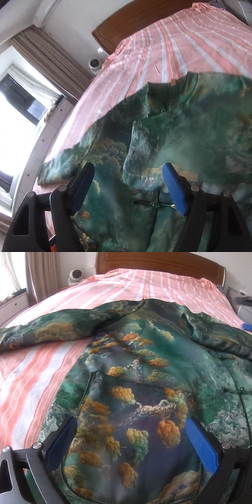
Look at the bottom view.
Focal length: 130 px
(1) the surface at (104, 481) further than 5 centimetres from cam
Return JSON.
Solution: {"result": true}
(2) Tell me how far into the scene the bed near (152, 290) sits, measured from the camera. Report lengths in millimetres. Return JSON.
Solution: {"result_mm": 774}
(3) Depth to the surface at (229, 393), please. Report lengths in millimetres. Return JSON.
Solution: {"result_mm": 151}
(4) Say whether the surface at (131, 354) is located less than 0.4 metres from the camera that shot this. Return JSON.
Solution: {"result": true}
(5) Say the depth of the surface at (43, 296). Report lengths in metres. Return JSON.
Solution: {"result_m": 1.37}
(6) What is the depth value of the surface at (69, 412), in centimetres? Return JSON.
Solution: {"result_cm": 12}
